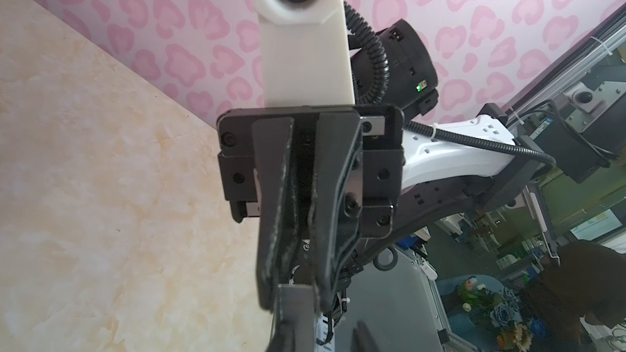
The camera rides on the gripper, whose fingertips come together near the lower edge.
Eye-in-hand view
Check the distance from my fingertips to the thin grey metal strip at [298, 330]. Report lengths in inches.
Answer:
0.4 inches.
